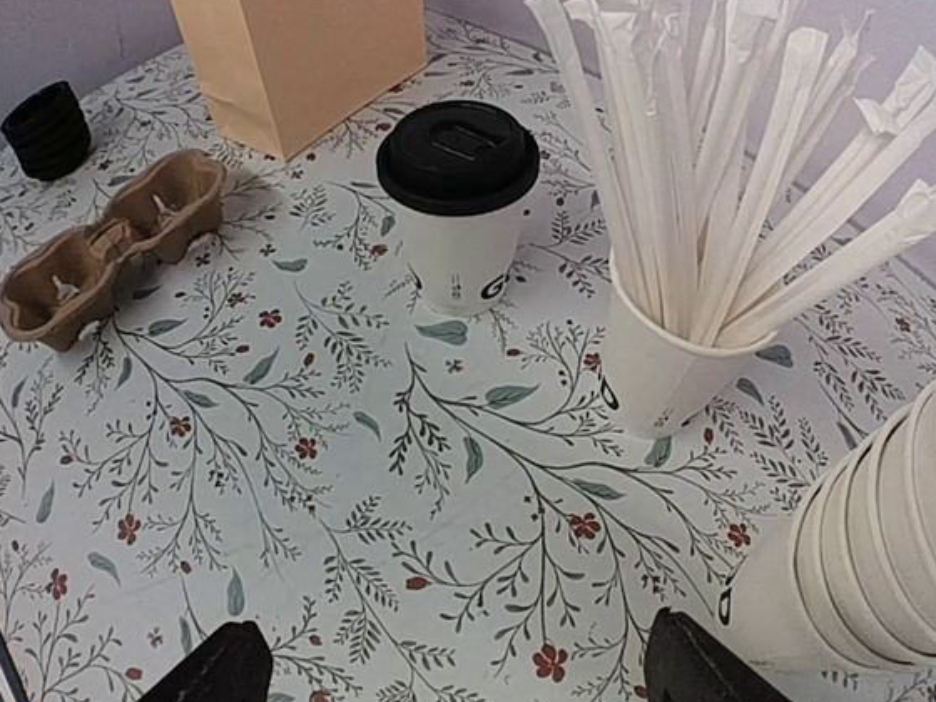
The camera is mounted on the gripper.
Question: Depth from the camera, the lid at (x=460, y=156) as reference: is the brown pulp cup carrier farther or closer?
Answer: Farther.

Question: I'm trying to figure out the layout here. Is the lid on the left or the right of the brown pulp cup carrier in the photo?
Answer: Right.

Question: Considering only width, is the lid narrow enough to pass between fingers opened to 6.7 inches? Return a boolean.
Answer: True

